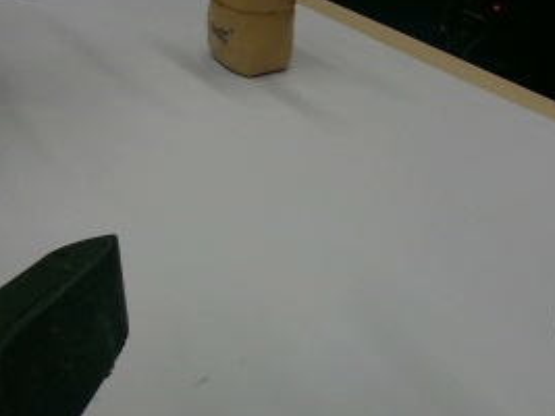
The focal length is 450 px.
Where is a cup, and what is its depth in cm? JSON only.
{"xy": [250, 26], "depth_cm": 37.6}
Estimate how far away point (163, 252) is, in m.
0.241
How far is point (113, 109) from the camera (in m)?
0.345
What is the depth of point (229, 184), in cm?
29.0
